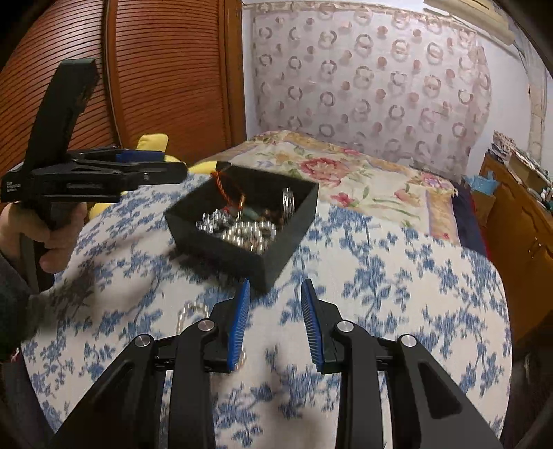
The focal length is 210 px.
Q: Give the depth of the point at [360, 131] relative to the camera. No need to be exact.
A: 170 cm
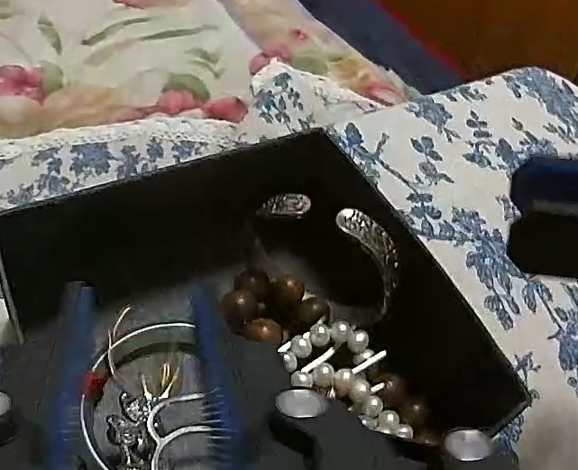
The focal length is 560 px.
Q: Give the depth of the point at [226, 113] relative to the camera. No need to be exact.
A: 70 cm
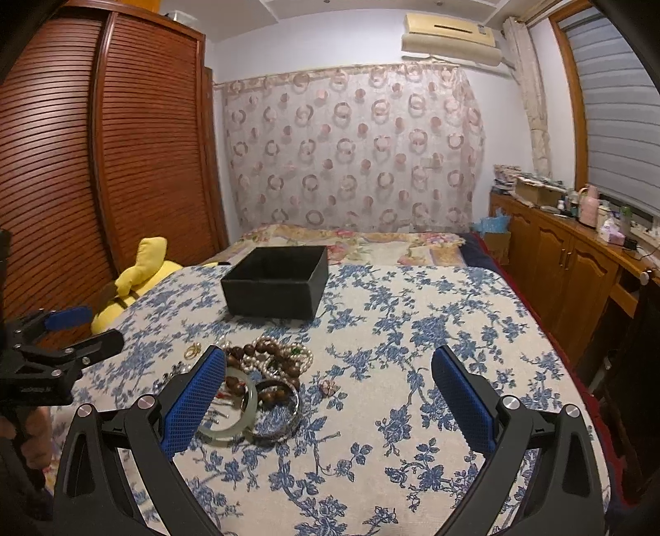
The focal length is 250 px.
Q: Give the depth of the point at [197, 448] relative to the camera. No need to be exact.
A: 16 cm
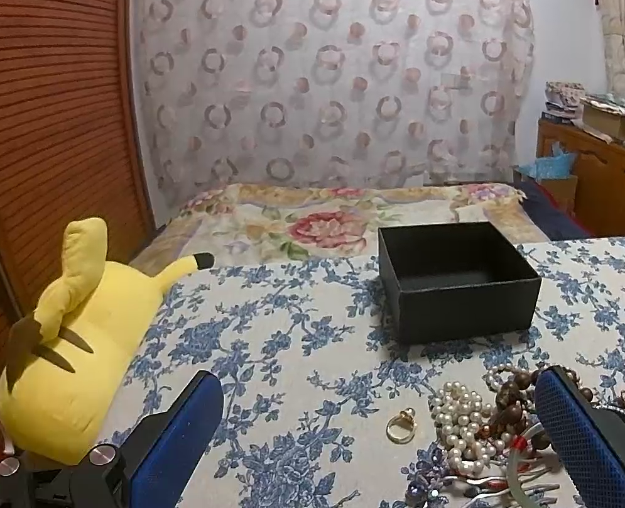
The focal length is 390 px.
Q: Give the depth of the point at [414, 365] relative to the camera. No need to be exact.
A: 30 cm
